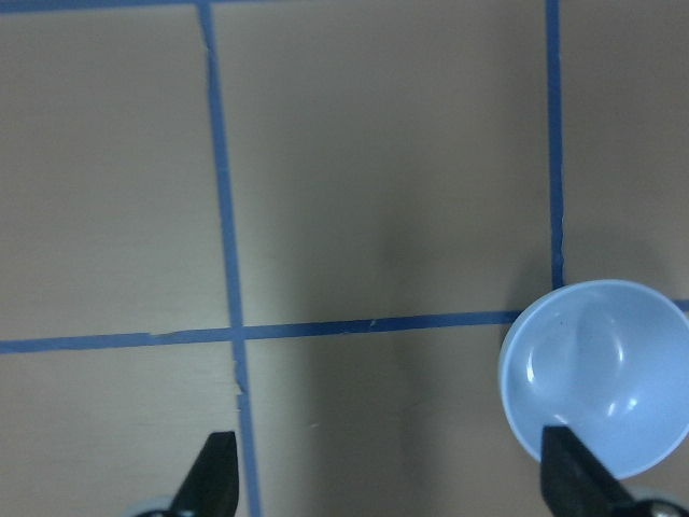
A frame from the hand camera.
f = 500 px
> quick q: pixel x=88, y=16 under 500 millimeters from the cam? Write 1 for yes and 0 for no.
1
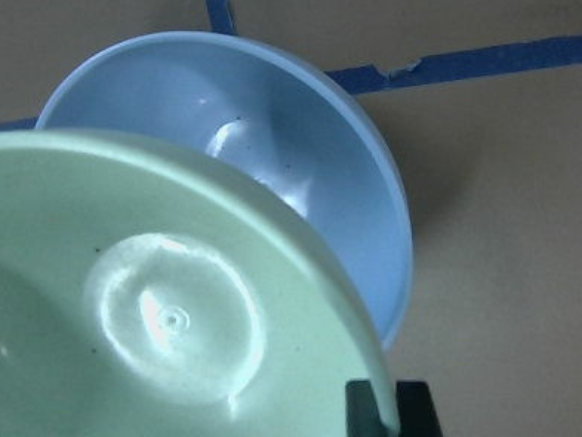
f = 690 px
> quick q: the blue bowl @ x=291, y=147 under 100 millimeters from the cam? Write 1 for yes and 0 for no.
0
